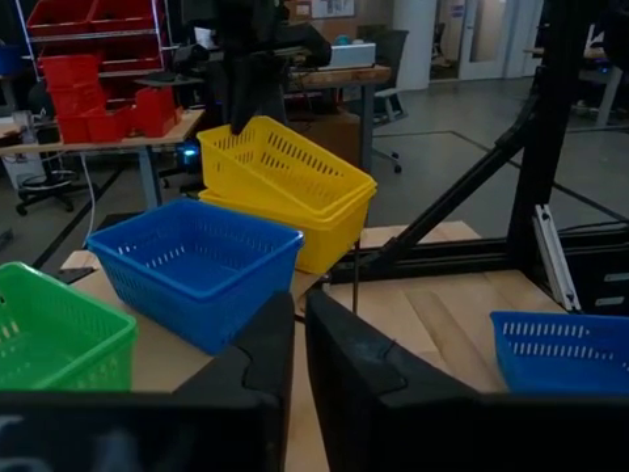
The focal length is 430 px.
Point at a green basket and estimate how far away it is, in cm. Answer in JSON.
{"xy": [11, 333], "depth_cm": 32.2}
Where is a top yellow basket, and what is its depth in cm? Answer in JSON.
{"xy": [261, 152], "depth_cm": 47.4}
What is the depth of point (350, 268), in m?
0.653
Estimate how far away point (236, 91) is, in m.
0.431
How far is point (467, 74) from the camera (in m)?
6.100
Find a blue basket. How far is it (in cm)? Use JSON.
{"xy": [198, 261], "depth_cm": 41.8}
